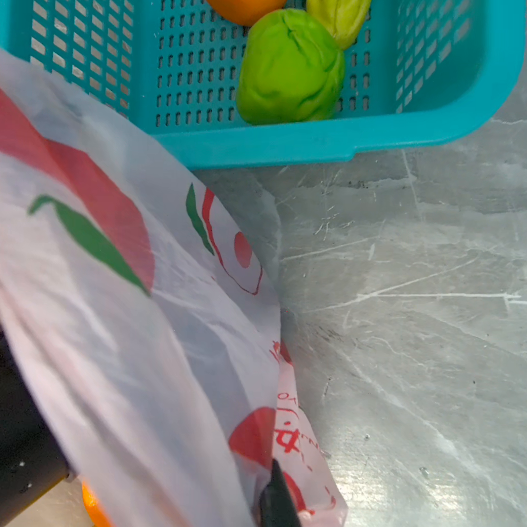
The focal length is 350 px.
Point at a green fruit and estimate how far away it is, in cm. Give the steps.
Position in the image: (290, 84)
Edges: (242, 62), (343, 76)
Apparent size = √((343 − 242)² + (76 − 62)²) = 102 px
True size ≈ 6.1 cm
Depth = focal length × true size ÷ apparent size = 350 × 6.1 ÷ 102 = 20.9 cm
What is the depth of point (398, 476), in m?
0.23
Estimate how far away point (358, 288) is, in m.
0.24
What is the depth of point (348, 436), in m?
0.24
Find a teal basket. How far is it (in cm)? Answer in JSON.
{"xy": [133, 39], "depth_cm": 27.8}
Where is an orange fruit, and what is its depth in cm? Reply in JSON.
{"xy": [246, 7], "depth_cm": 24.1}
